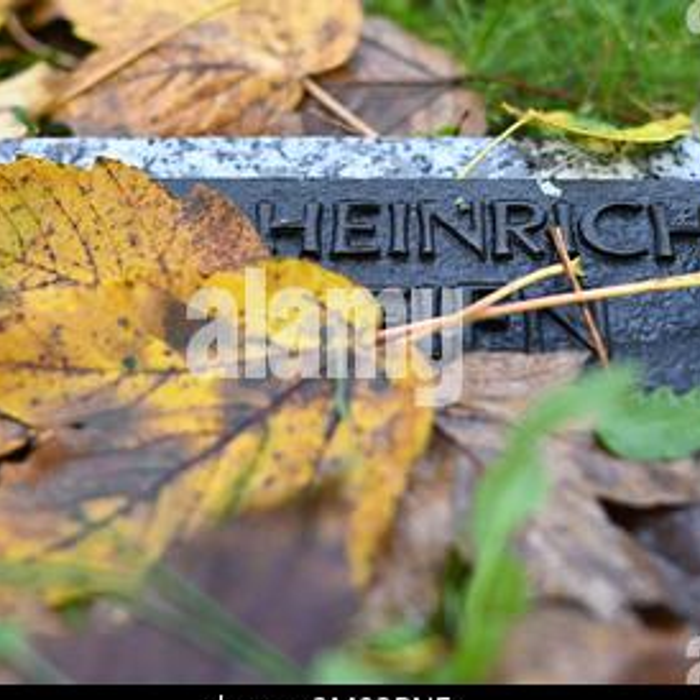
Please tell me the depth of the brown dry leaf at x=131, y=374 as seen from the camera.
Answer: 55.9 centimeters
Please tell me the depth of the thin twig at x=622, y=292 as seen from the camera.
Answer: 60.9 centimeters
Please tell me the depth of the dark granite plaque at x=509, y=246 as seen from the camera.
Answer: 64.1 centimeters
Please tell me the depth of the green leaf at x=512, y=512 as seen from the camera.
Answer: 47.8 centimeters
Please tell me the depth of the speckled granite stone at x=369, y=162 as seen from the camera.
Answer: 68.4 centimeters
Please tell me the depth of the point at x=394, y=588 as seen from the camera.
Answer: 51.6 centimeters
